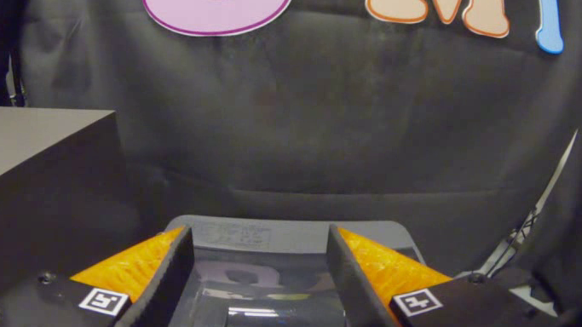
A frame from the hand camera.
Pick the nearer of the point at (46, 160) and the point at (247, 102).
the point at (46, 160)
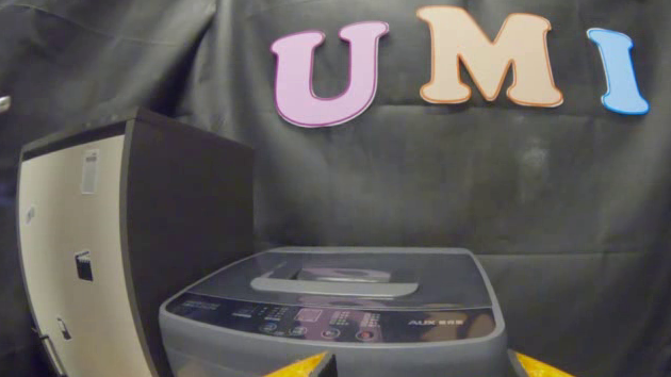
Pick the nearer of the point at (190, 217) and the dark cabinet seen at (135, 251).
the dark cabinet seen at (135, 251)
